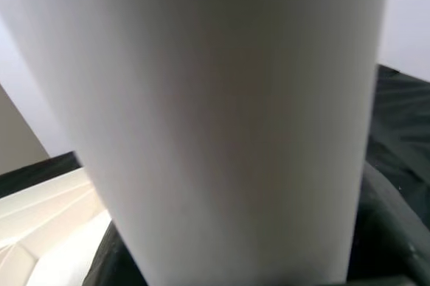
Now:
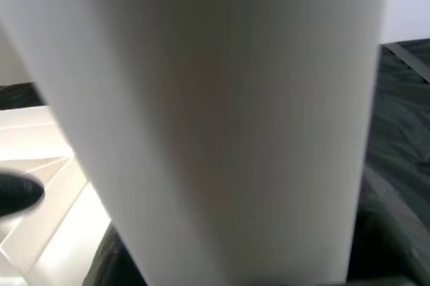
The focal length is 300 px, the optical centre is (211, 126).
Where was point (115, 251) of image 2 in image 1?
on the gripper
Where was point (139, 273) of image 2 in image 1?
on the gripper
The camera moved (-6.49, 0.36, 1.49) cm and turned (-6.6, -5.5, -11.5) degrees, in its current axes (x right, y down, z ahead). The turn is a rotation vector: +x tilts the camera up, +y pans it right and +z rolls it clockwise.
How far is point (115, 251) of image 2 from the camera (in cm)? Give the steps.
In image 1: it moves with the camera, so can't triangulate
Estimated depth ≈ 6.7 cm
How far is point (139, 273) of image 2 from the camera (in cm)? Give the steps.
In image 1: it moves with the camera, so can't triangulate
Estimated depth ≈ 6.8 cm
